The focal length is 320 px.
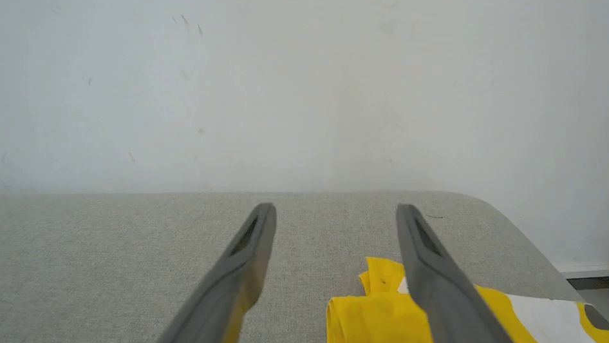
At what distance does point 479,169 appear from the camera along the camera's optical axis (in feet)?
1.77

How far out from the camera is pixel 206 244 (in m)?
0.34

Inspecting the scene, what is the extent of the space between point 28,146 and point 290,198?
473mm

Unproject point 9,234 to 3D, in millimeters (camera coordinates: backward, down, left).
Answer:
(-371, 70, 327)

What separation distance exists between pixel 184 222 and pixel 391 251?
0.768 feet

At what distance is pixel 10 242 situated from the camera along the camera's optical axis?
35.7 centimetres

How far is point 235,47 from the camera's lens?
0.47 meters

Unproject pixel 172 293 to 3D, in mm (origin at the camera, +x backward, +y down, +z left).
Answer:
(-276, 102, 110)

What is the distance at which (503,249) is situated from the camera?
1.093 feet

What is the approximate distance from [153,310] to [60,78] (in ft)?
1.42

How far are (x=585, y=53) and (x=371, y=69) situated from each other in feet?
1.11

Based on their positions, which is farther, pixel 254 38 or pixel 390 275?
pixel 254 38

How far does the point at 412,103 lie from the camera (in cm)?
49.4

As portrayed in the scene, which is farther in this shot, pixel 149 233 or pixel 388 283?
pixel 149 233

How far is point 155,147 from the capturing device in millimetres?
555

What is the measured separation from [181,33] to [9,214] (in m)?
0.32

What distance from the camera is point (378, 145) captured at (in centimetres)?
53.2

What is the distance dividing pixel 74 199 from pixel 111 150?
141 mm

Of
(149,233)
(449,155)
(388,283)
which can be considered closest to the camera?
(388,283)

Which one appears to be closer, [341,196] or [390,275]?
[390,275]

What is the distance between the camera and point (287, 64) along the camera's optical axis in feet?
1.57

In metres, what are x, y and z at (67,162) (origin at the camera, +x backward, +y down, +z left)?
(-0.577, -0.015, 0.406)

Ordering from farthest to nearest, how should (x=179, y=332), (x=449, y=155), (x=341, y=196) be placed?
(x=449, y=155) → (x=341, y=196) → (x=179, y=332)
